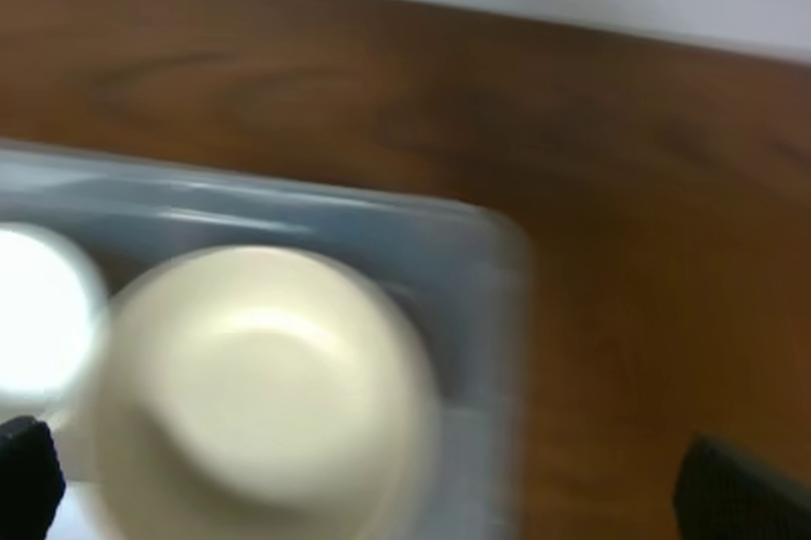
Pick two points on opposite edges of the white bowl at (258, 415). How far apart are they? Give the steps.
Actual size ≈ 17.1 cm
Edges: (86, 424), (433, 424)
Apparent size = 433 - 86 = 347 px
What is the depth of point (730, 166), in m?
0.471
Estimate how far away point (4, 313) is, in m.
0.388
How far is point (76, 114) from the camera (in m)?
0.454
